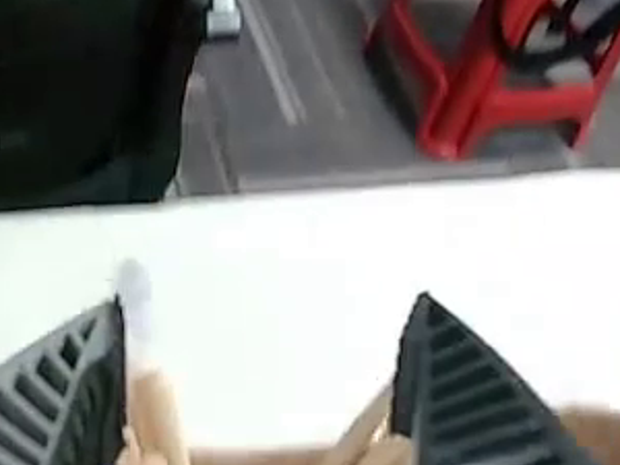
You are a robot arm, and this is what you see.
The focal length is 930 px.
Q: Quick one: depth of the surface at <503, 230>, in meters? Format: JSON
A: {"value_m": 0.50}
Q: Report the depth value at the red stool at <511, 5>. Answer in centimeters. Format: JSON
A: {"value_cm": 148}
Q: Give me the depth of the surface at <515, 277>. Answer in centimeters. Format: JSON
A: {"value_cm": 48}
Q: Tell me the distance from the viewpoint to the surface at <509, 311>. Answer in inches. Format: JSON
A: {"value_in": 18}
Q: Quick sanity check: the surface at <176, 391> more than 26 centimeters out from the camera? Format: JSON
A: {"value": true}
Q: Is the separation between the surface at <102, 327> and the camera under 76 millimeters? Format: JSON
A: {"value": false}
